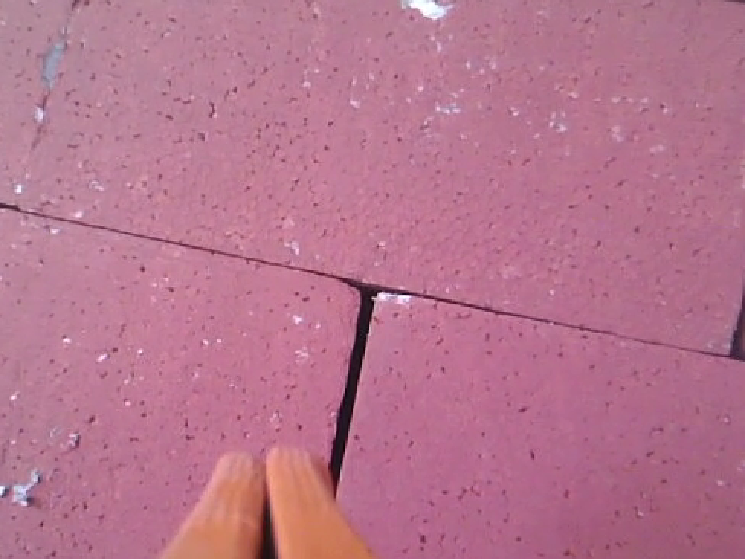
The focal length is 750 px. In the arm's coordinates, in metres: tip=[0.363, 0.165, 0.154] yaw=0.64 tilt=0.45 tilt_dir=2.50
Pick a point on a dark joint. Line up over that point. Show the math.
Dark joint: at (351, 370)
Going straight down, the gripper lands at: (314, 434)
Error right in the image ~ 0.012 m
Error up in the image ~ 0.021 m
Image right, in the arm's axes = (cos(yaw), sin(yaw)) = (cos(0.64), sin(0.64)) = (0.802, 0.597)
Image up, in the arm's axes = (-sin(yaw), cos(yaw)) = (-0.597, 0.802)
Move = error right * image right + error up * image up = 0.012 * (0.802, 0.597) + 0.021 * (-0.597, 0.802) = (-0.003, 0.024) m
Target = tip + move = (0.363, 0.165) + (-0.003, 0.024) = (0.360, 0.189) m
Length of the move = sqrt((-0.003)**2 + 0.024**2) = 0.024 m
Lined up before moving (within 0.02 m)? 0.024 >= 0.02, so no
